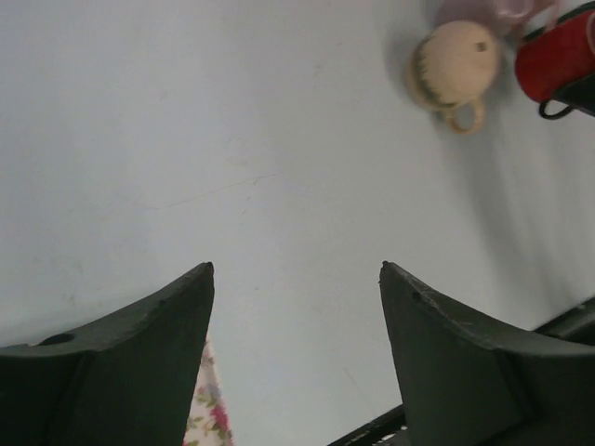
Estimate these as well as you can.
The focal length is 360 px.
In image coordinates, the gripper lies on the following side of the floral cloth at <207, 426>: right.
For the mug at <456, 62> to get to the floral cloth at <207, 426>, it must be dragged across the image to the left.
